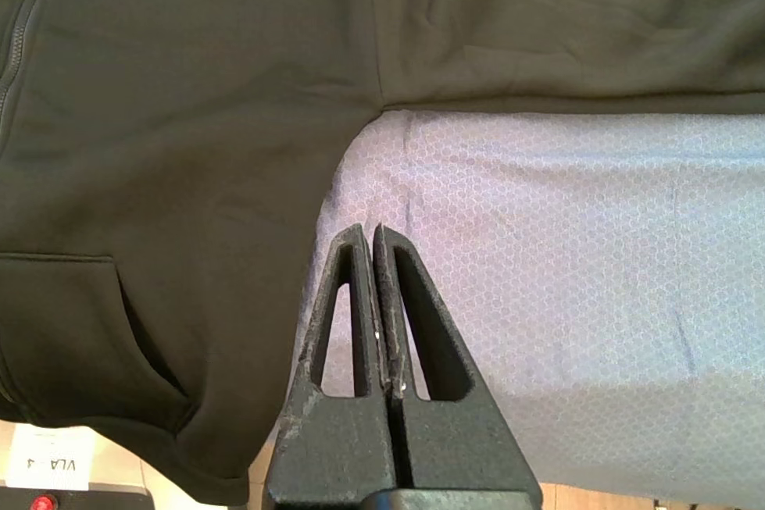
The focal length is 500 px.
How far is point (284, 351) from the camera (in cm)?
31.7
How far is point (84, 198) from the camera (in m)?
0.322
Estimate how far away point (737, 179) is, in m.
0.325
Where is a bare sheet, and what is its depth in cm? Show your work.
Position in the image: (567, 237)
Edges: (567, 117), (567, 483)
Size in pixels = 483 - 117 = 366 px
Physical size ~ 24.6 cm
Depth = focal length * physical size / size in pixels = 500 * 24.6 / 366 = 33.6 cm
